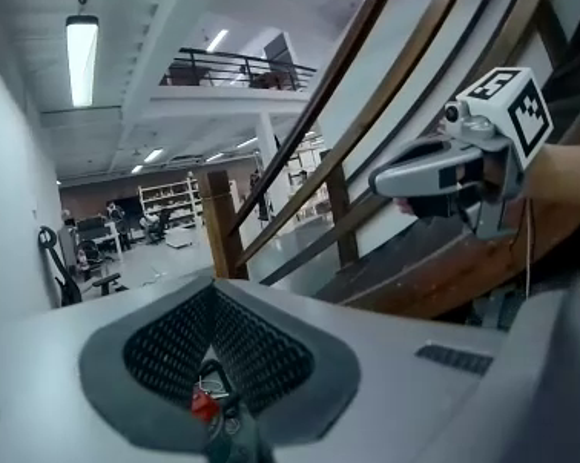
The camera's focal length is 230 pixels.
[request] ok so the point at (140, 109) and the point at (57, 72), which one is further away from the camera in this shot
[reply] point at (140, 109)
[request] Which one is deeper in the image, the point at (203, 83) or the point at (83, 235)?
[reply] point at (83, 235)
[request] What is the depth value of the point at (19, 172) in m? Roughly is fine.
[reply] 0.9
[request] Work out how far the point at (28, 167) is from the camera's viewpoint. Give it in m. Roughly is fine.
[reply] 1.1
[request] So how far away from us is the point at (267, 149) in this picture in m? Roughly is fine.
[reply] 4.1
[request] Q: distance between the point at (19, 172) and the point at (203, 83) in m? Roughly is fine.
[reply] 3.6
